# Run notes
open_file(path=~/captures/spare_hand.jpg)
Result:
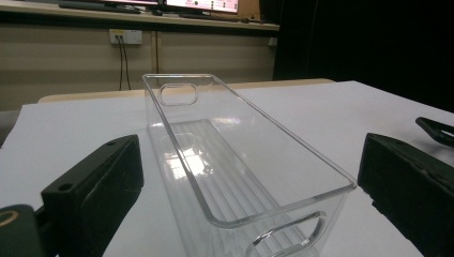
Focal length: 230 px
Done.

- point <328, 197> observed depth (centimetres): 14
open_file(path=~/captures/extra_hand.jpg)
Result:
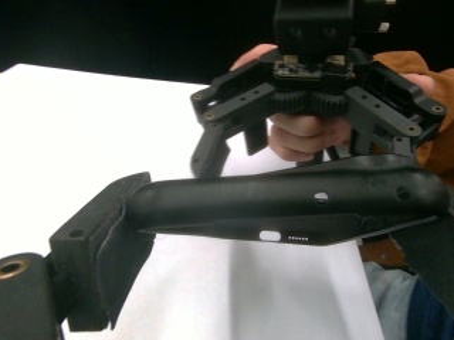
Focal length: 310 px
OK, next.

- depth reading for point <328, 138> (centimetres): 22
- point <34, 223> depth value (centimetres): 27
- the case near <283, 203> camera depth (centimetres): 7
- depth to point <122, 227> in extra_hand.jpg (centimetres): 8
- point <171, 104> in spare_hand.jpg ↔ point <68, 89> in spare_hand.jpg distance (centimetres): 127
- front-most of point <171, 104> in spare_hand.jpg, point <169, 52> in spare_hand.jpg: point <171, 104> in spare_hand.jpg
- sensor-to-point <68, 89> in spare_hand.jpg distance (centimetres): 129
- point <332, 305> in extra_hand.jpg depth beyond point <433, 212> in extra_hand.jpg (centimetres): 16
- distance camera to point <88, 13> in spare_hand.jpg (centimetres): 114
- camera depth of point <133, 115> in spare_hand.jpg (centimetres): 37
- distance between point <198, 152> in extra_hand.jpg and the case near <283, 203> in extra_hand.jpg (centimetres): 11
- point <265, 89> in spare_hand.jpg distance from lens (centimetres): 54
